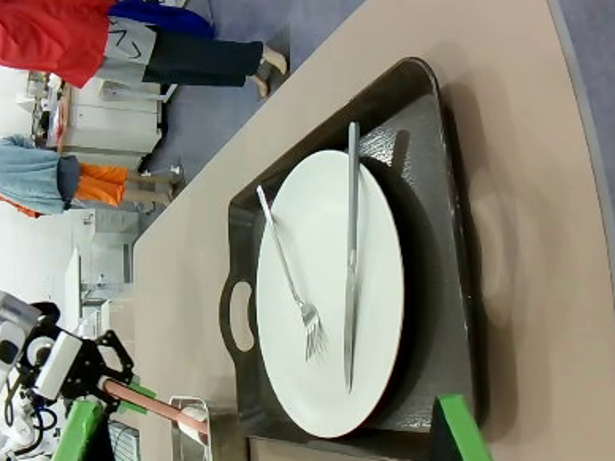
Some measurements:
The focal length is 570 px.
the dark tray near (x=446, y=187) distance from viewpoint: 407 millimeters
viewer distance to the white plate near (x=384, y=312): 436 millimeters
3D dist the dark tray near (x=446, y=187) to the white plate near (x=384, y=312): 107 millimeters
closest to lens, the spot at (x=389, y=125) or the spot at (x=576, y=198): The spot at (x=576, y=198)
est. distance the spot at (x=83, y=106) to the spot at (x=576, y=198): 3891 millimeters
